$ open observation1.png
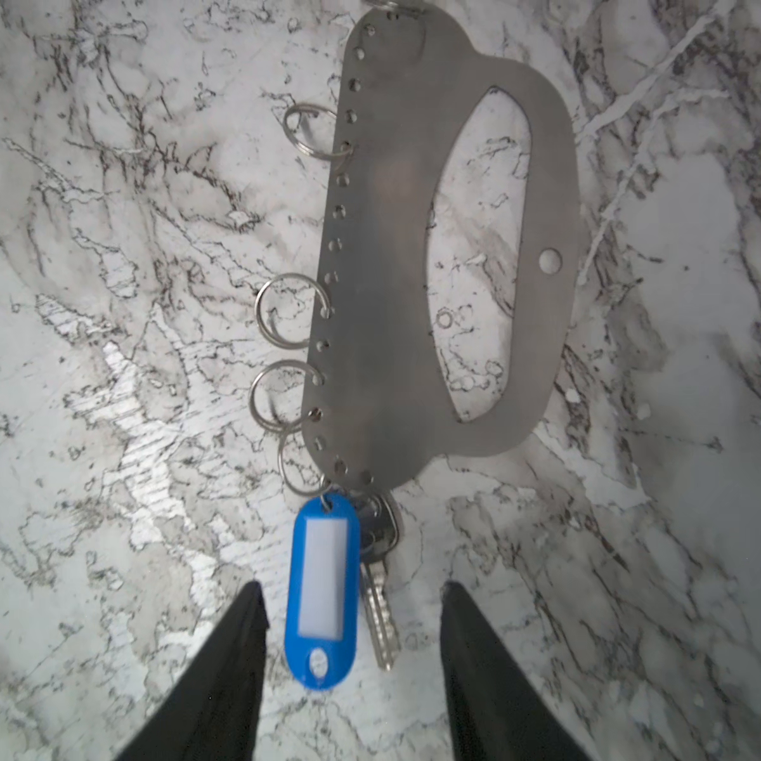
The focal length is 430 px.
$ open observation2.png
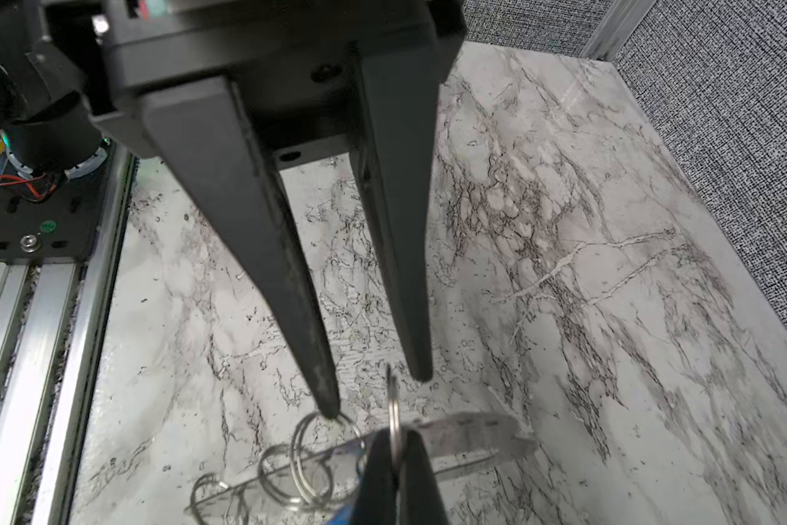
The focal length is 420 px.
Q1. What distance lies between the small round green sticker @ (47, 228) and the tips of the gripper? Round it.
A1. approx. 0.36 m

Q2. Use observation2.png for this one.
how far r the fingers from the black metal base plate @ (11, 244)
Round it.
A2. approx. 0.36 m

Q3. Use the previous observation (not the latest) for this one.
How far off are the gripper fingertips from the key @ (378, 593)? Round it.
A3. approx. 0.05 m

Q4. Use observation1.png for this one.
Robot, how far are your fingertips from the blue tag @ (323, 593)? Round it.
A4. approx. 0.03 m

